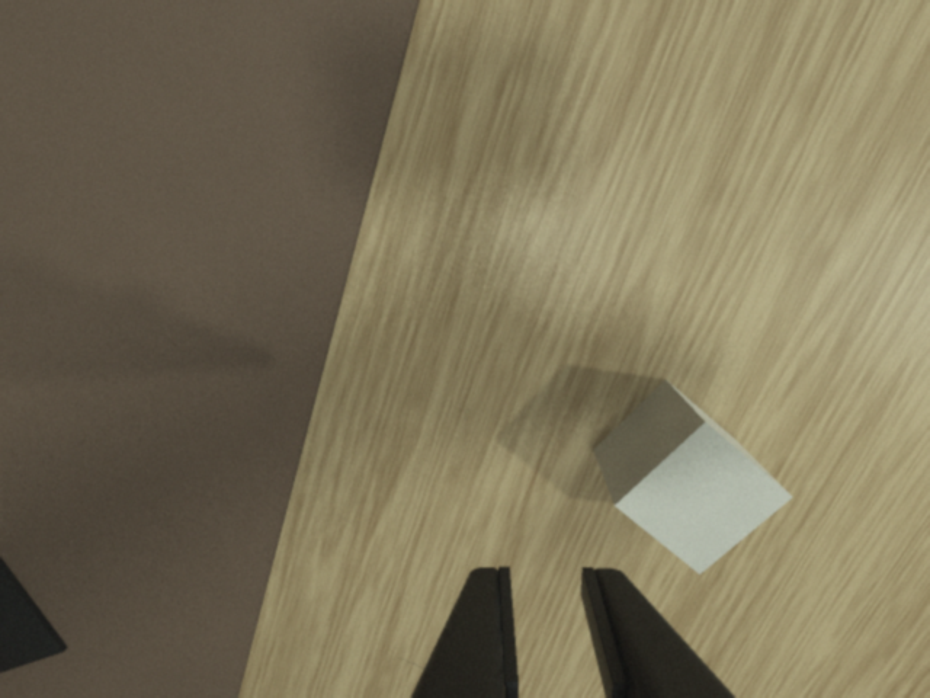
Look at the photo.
The TCP, moving up or down in the tool frame to center on the point at (908,669), needs to go 0.100 meters down.
Between the block at (686,479) and the point at (600,138), the closer to the fingers is the block at (686,479).
From the lens, the point at (908,669) is about 0.183 meters away.
The point at (179,247) sits 0.138 meters from the gripper's fingertips.
To center on the point at (908,669), the arm must translate right.
